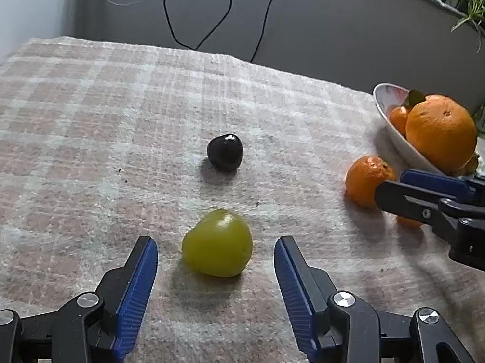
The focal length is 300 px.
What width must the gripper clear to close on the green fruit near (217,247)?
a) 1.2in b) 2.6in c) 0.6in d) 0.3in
a) 1.2in
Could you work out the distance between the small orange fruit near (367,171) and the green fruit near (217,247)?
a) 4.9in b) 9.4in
a) 4.9in
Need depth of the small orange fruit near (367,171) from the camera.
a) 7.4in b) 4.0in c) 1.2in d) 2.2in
a) 7.4in
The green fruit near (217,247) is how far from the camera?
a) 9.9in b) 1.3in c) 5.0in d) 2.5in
c) 5.0in
